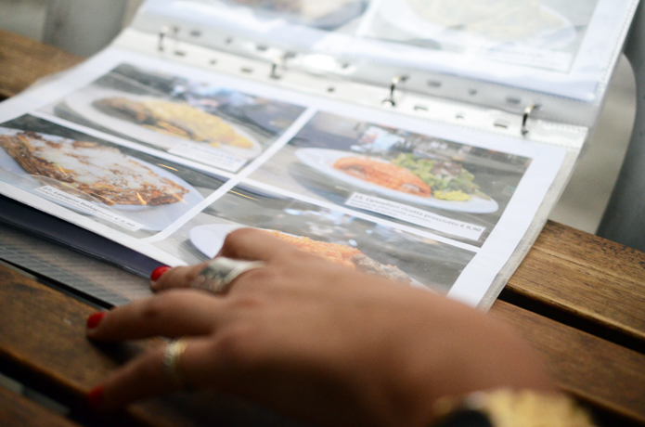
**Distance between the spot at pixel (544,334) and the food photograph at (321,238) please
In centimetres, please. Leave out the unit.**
10.3

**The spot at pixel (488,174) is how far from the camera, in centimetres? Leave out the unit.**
36.6

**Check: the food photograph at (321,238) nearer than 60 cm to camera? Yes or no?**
Yes

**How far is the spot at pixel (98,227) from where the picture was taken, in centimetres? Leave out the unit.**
31.1

